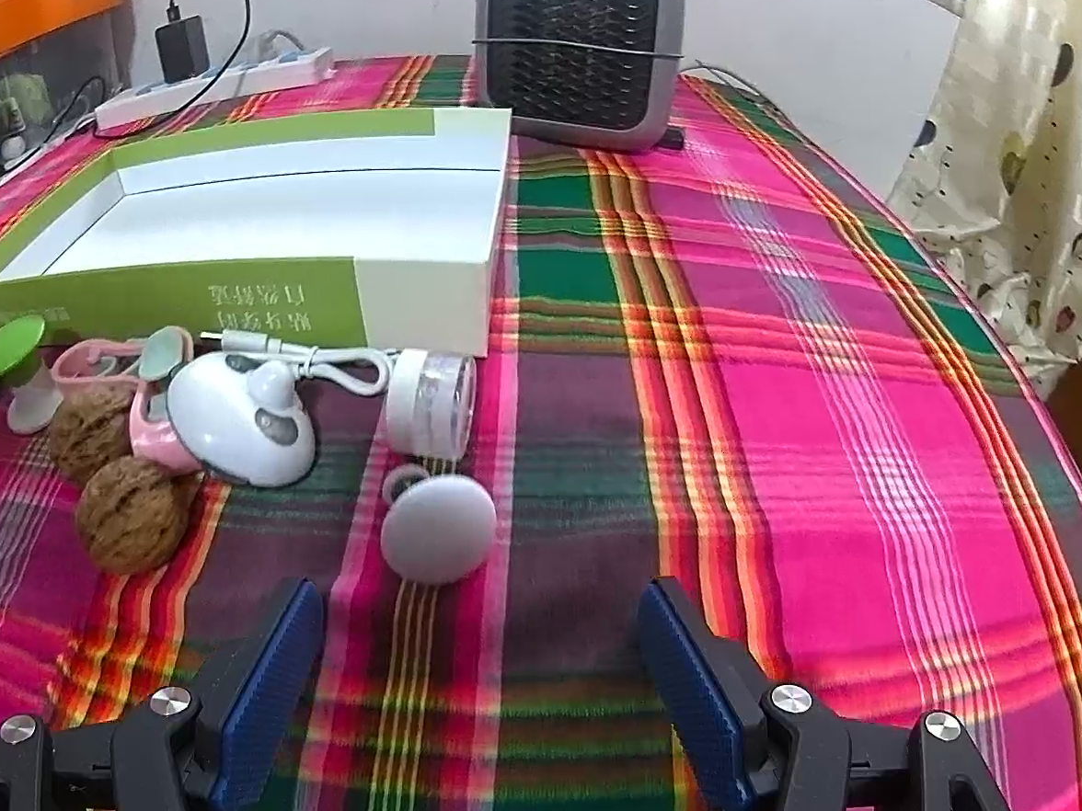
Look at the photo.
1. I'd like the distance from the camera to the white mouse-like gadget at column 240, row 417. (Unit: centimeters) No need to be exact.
The depth is 13 cm.
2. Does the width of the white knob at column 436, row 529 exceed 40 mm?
No
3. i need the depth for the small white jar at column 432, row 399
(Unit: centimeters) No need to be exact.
It's about 13 cm away.
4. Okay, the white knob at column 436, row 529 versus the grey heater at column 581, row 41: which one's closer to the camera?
Going with the white knob.
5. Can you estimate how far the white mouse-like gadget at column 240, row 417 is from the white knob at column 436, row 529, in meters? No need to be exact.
Just about 0.06 m.
